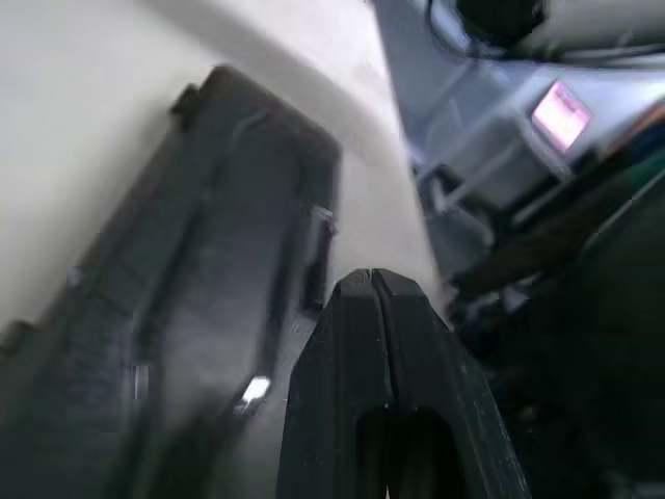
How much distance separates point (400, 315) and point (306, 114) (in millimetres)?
266

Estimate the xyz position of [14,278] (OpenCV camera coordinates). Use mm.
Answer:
(-97, 8, 123)

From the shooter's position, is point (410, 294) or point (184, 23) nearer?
point (410, 294)

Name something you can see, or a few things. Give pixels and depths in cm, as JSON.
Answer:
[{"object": "dark lid", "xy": [208, 311], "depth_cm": 13.6}]

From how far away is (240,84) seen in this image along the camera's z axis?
0.702 feet

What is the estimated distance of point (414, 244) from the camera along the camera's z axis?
0.302m

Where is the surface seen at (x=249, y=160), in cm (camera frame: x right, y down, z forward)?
(-3.8, -4.1, 18.6)

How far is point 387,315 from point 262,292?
0.093 meters

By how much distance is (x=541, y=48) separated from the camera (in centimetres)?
30.2

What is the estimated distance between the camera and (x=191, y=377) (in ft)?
0.399

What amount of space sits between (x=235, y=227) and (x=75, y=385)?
0.077 m

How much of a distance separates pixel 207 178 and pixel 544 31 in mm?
274

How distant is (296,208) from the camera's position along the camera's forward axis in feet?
0.634

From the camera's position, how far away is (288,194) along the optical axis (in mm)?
193

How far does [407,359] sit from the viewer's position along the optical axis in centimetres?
6.2

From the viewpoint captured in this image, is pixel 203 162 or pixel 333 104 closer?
pixel 203 162

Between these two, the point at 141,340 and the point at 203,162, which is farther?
the point at 203,162

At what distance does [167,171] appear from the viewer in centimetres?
15.2
